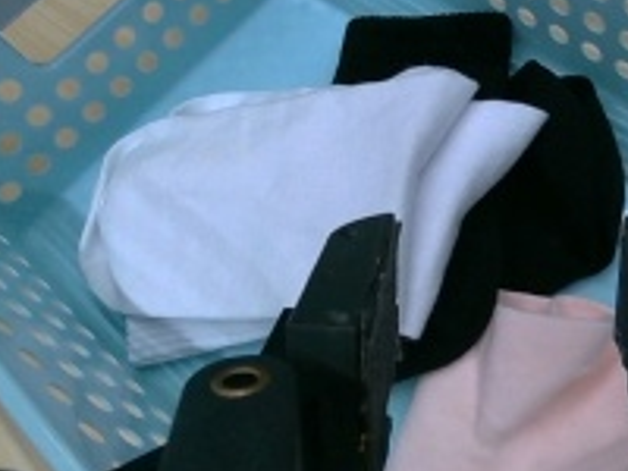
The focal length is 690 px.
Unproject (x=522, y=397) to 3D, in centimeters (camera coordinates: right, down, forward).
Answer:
(6.1, 4.8, 19.4)

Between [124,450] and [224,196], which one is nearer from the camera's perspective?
[124,450]

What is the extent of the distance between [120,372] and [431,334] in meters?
0.111

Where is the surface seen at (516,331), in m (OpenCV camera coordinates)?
(0.061, 0.029, 0.198)

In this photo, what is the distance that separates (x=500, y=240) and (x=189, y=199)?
111 mm

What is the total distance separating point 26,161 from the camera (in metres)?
0.293

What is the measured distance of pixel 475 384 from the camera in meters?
0.206

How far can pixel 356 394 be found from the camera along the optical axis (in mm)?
74

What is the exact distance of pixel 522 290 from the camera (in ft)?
0.708

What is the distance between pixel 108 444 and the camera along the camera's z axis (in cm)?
18.7

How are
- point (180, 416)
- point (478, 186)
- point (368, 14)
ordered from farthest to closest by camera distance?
point (368, 14), point (478, 186), point (180, 416)

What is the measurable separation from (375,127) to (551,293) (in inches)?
3.15

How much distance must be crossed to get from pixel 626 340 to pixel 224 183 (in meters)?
0.180

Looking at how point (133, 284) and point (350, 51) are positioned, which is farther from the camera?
point (350, 51)

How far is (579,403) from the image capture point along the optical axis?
0.189 metres

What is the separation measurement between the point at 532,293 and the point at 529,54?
10.4 centimetres

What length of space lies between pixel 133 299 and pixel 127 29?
0.110 meters

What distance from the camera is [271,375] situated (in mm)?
72

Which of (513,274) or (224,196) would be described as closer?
(513,274)

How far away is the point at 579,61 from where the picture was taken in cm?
24.5

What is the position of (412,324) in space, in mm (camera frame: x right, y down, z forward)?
(30, 27, 205)

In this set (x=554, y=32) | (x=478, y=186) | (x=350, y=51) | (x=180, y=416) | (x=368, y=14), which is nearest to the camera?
(x=180, y=416)

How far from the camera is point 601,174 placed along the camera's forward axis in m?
0.212
